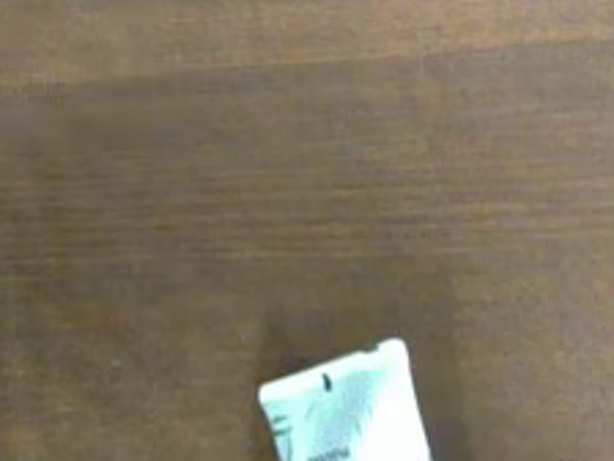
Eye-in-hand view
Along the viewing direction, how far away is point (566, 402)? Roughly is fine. 0.42 meters
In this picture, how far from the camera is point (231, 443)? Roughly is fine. 0.40 meters
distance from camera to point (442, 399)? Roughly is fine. 0.42 meters
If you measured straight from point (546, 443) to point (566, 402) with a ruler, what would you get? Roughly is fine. 0.02 meters
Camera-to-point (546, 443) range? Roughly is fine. 0.41 meters
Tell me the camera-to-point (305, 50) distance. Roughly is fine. 0.47 meters
